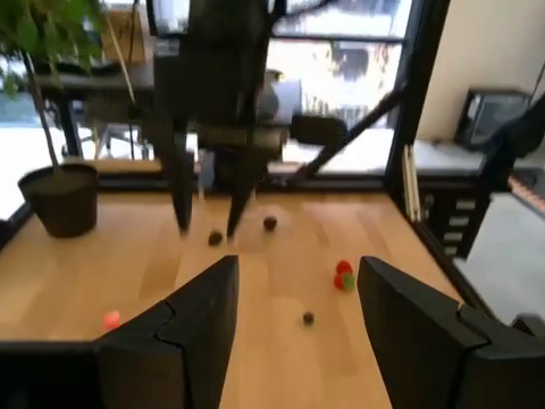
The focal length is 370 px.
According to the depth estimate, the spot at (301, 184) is 799 millimetres from the camera.
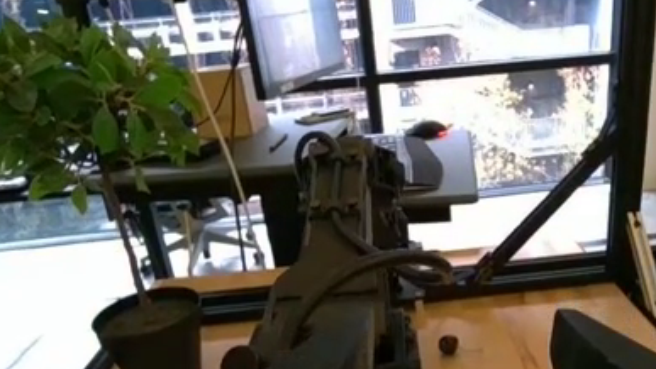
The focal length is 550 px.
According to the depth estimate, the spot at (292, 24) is 1158 millimetres from the camera.
